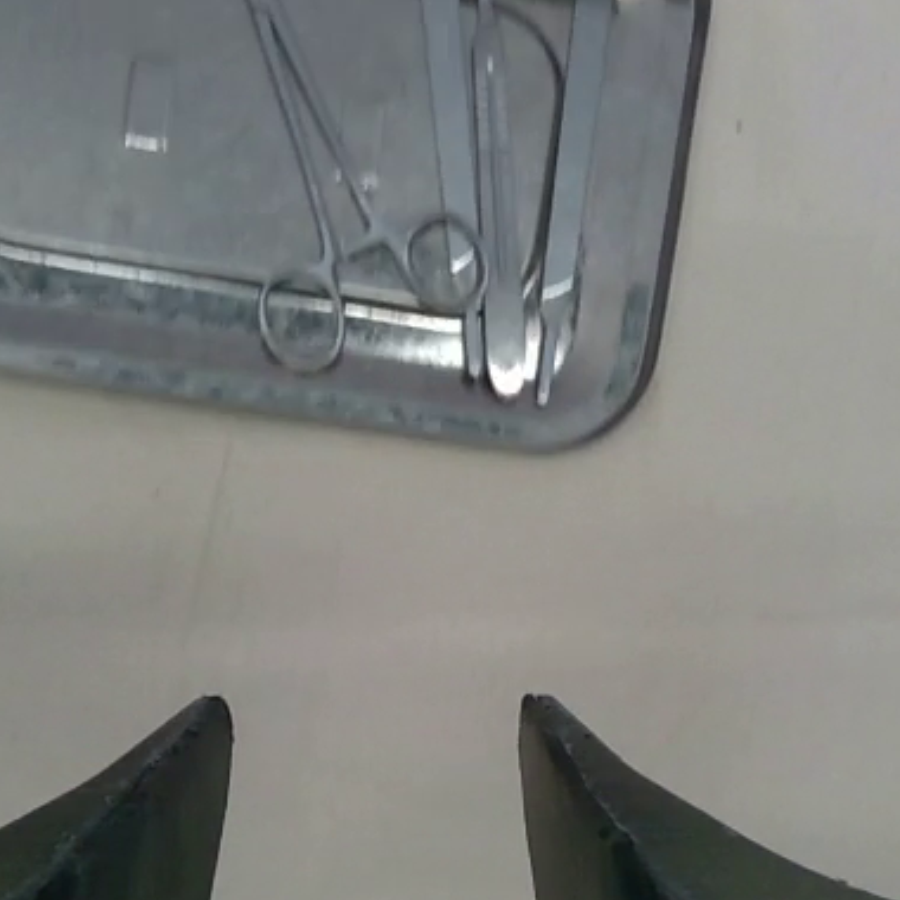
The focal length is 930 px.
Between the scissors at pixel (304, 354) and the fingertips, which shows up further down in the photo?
The fingertips.
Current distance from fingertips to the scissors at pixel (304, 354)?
14.5 centimeters.
